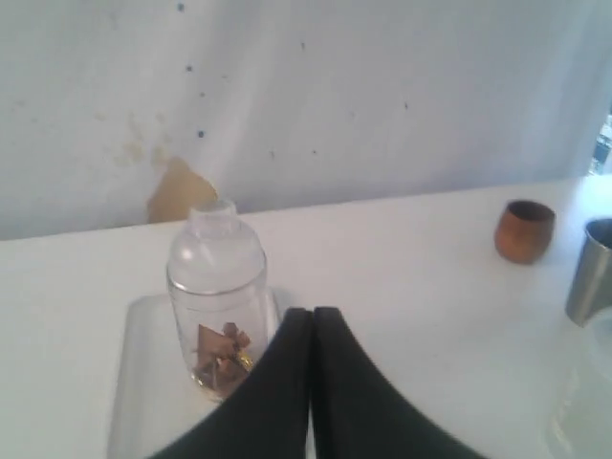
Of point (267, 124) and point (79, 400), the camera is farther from point (267, 124).
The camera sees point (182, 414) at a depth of 46.7 cm.
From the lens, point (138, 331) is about 56.2 cm away.
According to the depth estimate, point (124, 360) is 51.9 cm from the camera.
